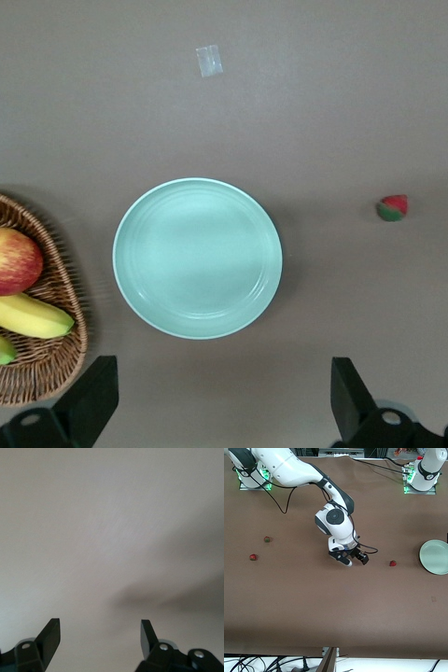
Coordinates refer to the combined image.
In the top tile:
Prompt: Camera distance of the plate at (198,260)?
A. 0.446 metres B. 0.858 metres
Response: A

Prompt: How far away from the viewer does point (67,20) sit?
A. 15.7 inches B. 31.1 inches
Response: A

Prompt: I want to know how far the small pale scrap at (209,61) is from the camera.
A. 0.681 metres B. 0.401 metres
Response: B

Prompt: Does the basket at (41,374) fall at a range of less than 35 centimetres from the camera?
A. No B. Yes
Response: A

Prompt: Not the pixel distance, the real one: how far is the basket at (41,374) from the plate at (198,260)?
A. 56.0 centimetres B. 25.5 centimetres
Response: B

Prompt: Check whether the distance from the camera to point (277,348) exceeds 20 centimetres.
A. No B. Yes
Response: B

